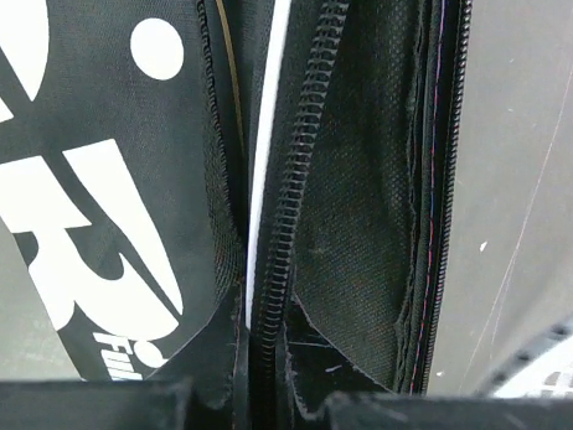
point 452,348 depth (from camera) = 316 millimetres.
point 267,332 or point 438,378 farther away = Point 438,378.
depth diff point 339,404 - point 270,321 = -68 millimetres.
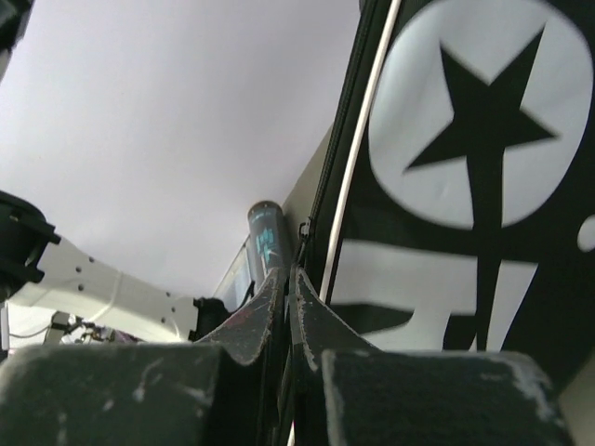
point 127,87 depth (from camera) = 592 millimetres.
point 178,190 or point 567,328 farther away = Point 178,190.
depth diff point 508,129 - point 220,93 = -455 millimetres.
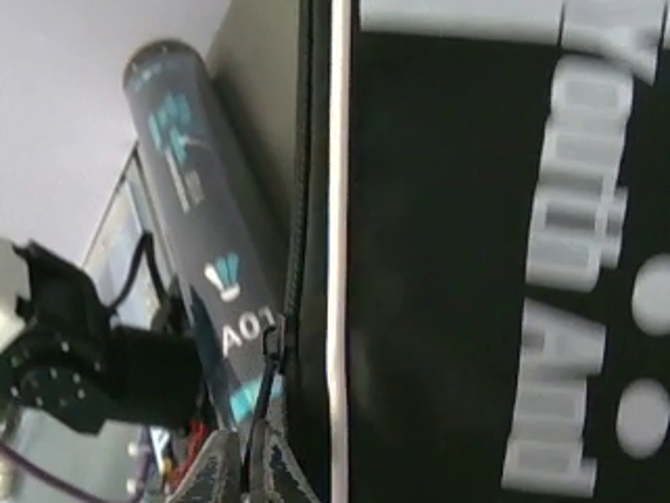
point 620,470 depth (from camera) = 174 millimetres.
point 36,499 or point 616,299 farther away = Point 36,499.
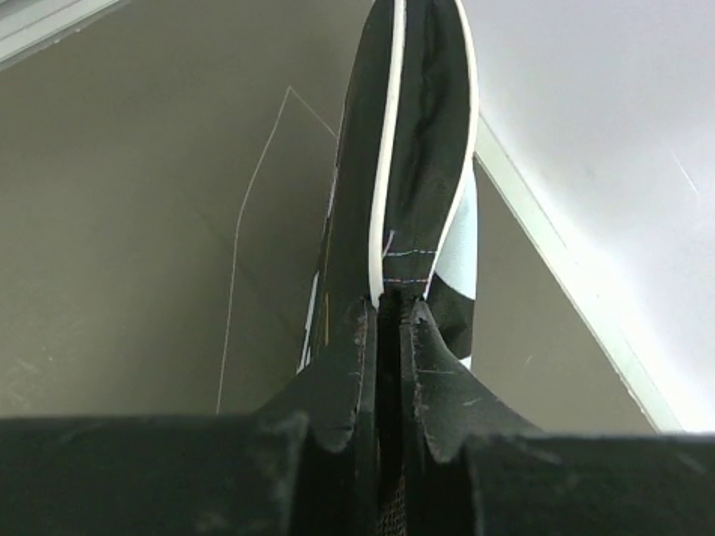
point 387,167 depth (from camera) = 135 millimetres.
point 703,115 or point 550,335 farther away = Point 550,335.
